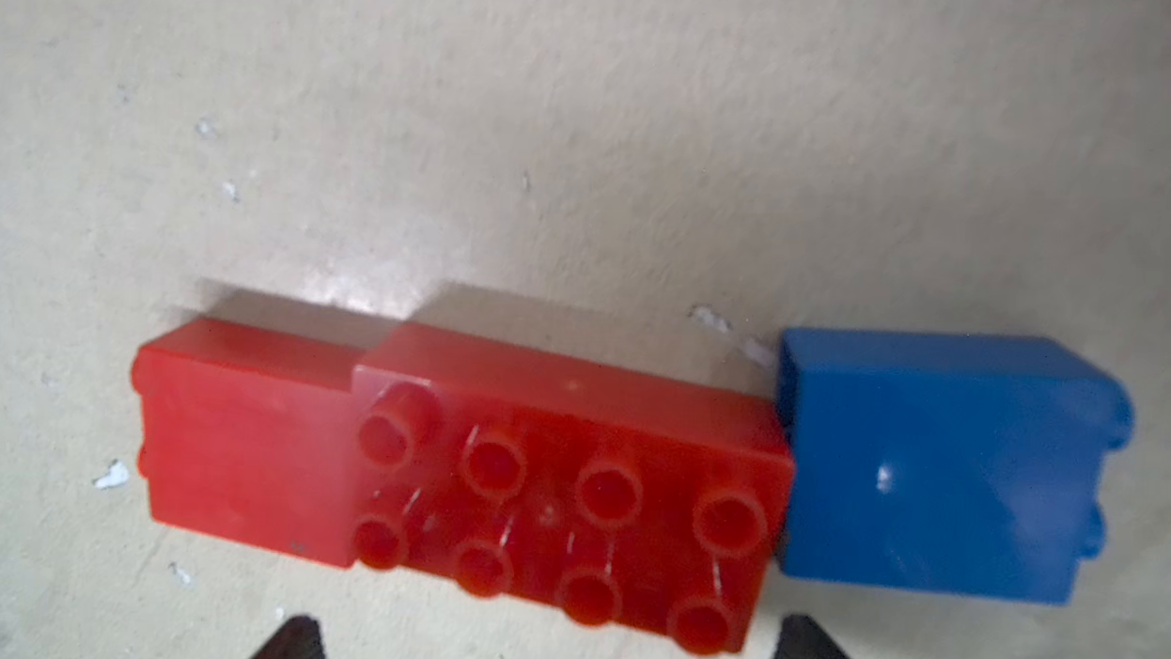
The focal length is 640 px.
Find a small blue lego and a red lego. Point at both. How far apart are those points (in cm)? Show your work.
Small blue lego: at (950, 434), depth ~ 8.4 cm
Red lego: at (562, 481), depth ~ 9.2 cm
Offset across the image ~ 5.2 cm
Depth offset = 9.2 - 8.4 = 0.8 cm
Total distance = sqrt(offset across the image**2 + depth offset**2) = sqrt(5.2**2 + 0.8**2) = 5.3 cm
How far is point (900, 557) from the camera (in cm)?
9.1
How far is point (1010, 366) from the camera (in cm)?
8.4
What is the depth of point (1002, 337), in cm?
9.4
